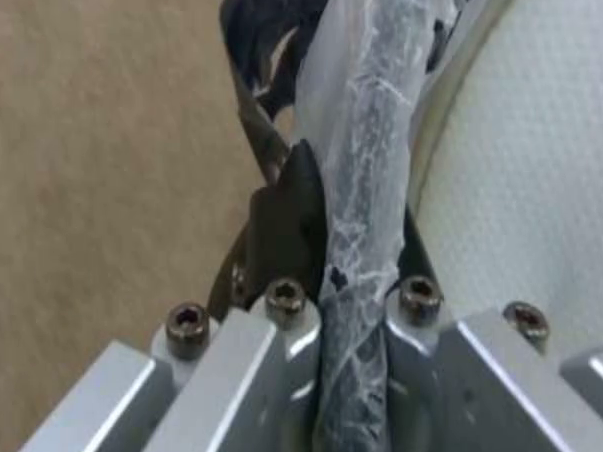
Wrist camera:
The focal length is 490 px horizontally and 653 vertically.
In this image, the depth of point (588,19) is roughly 14.0 cm.
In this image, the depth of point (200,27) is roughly 44.7 cm.
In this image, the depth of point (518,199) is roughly 15.6 cm.
